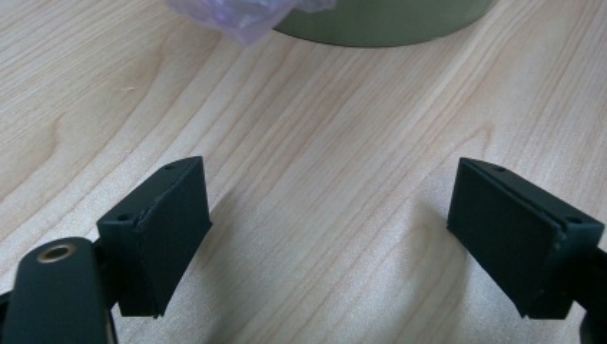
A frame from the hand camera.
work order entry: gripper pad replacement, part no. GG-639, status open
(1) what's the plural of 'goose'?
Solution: geese
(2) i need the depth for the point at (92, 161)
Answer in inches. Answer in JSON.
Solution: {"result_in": 4.4}
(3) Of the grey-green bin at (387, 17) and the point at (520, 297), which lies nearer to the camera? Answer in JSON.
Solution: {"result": "point at (520, 297)"}
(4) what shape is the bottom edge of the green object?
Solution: curved, like part of a circle
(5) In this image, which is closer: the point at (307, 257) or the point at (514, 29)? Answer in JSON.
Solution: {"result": "point at (307, 257)"}
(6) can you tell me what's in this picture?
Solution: a robot gripper's two black fingers are over a light wood-grain surface, with a crumpled translucent purple item and the bottom of a green rounded object at the top edge.
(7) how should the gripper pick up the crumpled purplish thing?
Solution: gently, with a light pinch
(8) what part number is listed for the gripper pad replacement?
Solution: GG-639
